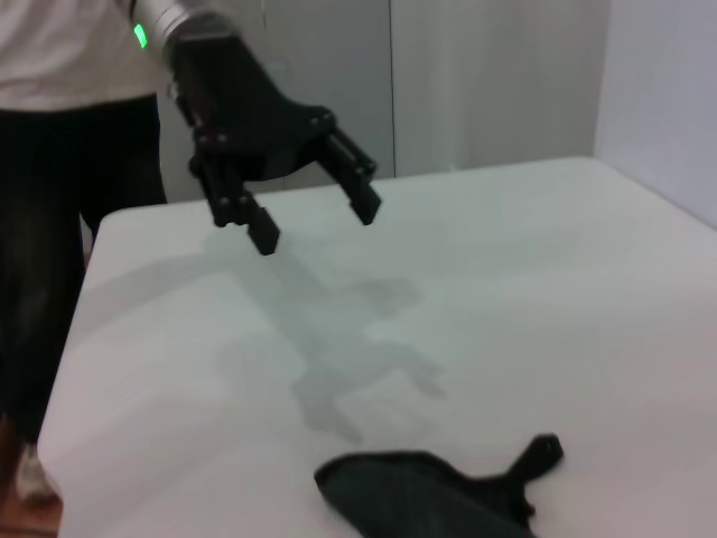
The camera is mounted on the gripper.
Operator: the depth at the person seen at [56, 168], in mm?
Robot: ~1068 millimeters
Operator: Work out how far point [150, 100] is from the person seen at [56, 168]. (Unit: mm)
Robot: ~188 millimeters
Operator: Checking: how far is point [22, 133] from my camera right now, in mm?
Robot: ~1017 millimeters
Operator: is point [697, 277] further away than 300 millimeters from cam
(Y/N)
Robot: Y
Operator: Which is nearest the camera out of point [277, 289] and point [56, 187]?
Robot: Point [277, 289]
